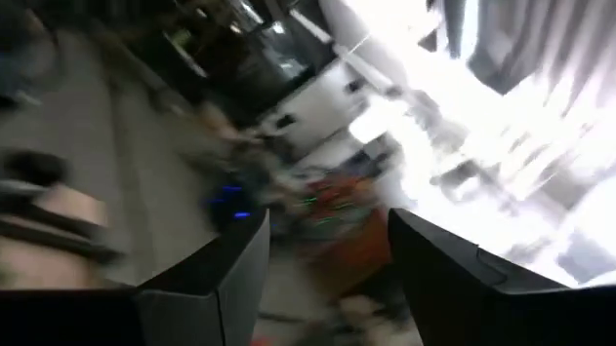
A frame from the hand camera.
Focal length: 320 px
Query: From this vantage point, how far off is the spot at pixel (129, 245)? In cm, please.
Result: approx. 215.5 centimetres
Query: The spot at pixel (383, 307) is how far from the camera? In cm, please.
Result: approx. 319.2 centimetres
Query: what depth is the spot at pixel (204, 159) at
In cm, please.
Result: approx. 443.2 centimetres
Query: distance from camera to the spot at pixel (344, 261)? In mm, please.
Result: approx. 4992 millimetres
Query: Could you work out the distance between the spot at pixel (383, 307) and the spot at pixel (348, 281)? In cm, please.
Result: approx. 173.8 centimetres
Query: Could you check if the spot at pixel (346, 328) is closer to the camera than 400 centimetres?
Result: yes
